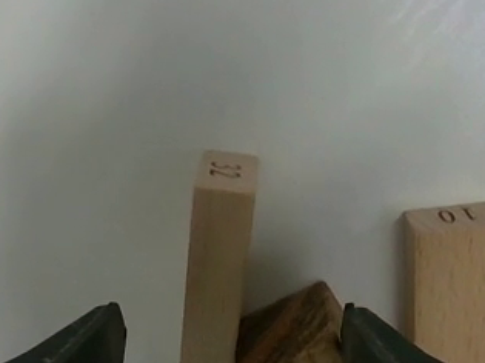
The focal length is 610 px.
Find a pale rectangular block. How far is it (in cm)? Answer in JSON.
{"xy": [225, 188], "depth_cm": 13.8}
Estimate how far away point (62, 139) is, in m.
0.155
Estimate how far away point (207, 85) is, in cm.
14.8
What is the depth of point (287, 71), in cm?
14.6
